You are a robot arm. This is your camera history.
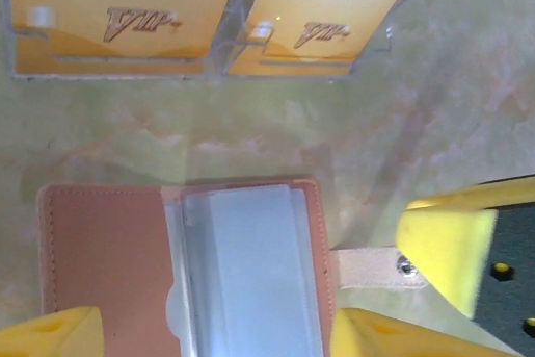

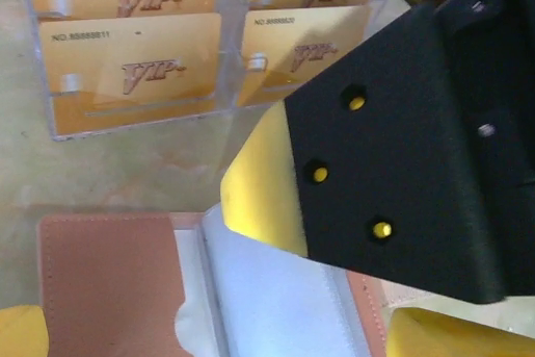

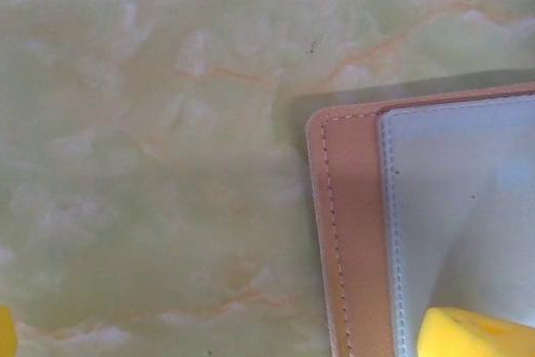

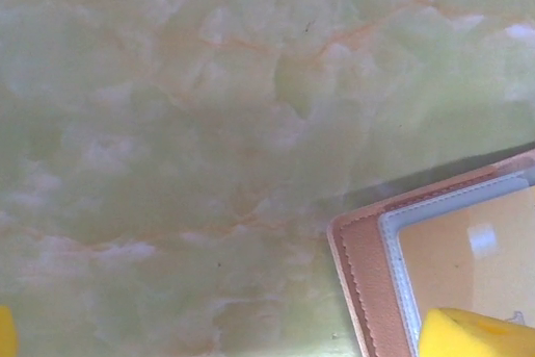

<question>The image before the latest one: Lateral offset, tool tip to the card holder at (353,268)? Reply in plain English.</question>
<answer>1.3in to the right.</answer>
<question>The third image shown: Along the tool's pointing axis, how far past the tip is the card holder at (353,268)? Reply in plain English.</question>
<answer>Roughly 0.3in ahead of the tips.</answer>
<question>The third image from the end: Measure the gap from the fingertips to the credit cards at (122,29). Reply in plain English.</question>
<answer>It measures 5.4in.</answer>
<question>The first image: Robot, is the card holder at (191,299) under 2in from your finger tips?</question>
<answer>Nope</answer>
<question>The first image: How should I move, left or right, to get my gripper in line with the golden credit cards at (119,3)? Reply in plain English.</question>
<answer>Left.</answer>
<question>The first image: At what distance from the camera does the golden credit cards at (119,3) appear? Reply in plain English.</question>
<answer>About 6.3in.</answer>
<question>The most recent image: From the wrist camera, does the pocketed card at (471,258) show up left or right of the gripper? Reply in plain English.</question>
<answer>That's right.</answer>
